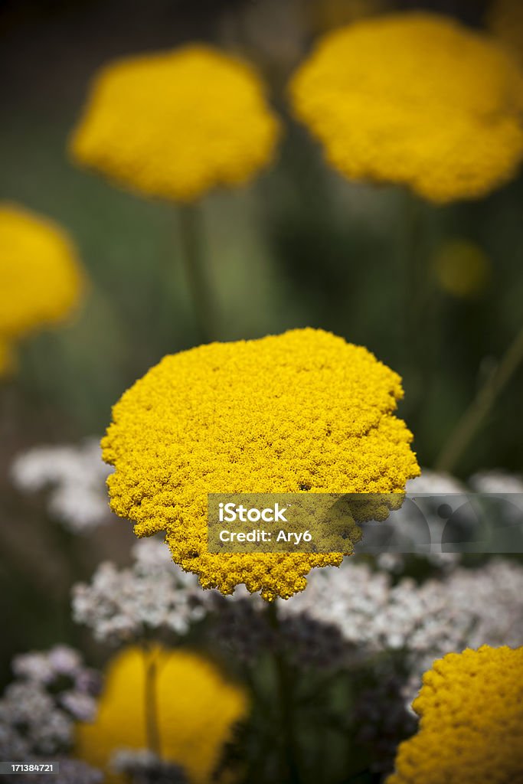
> What is the distance between the white flower cluster near x=138, y=596 and the surface at x=484, y=668, measured point to point? Roughly is fine. Write numbers in words.
fourteen centimetres
> What is the true 3D distance from the surface at x=406, y=78 to the surface at x=486, y=166? Roughly is fine. Write numbers in words.
five centimetres
> The surface at x=325, y=485 vs the surface at x=486, y=166: is the first one nearer the camera? (yes/no)
yes
> Say whether the white flower cluster near x=138, y=596 is located less than 90 centimetres from the camera that shot this. (yes/no)
yes
> Which is more close to camera, the surface at x=406, y=78 or the surface at x=484, y=668?
the surface at x=484, y=668
